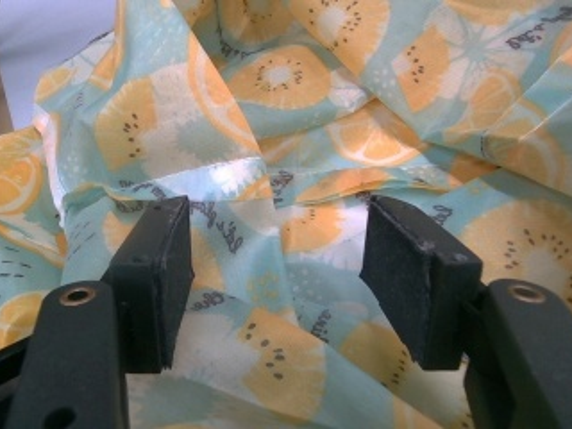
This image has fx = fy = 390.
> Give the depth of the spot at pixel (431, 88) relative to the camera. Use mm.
154
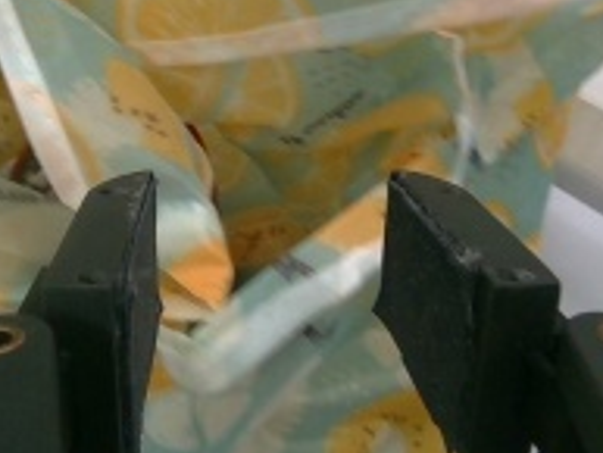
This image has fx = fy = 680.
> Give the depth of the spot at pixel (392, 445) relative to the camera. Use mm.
207
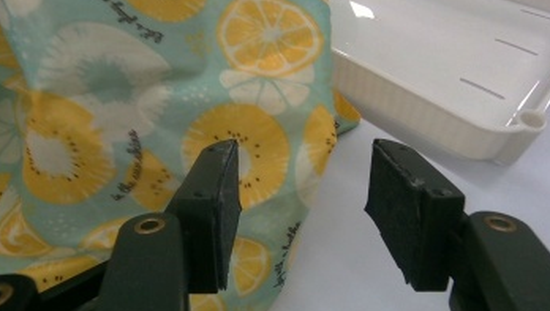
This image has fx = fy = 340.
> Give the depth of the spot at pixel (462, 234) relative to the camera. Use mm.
70
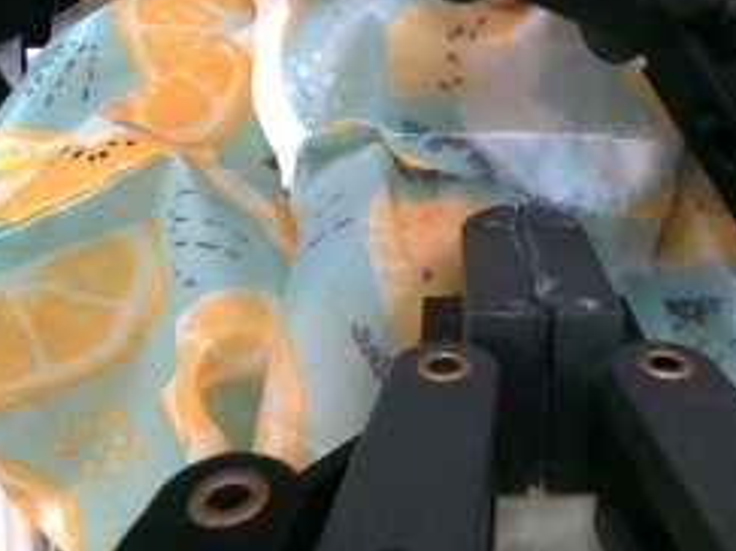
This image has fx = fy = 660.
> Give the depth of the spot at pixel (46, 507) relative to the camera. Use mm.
112
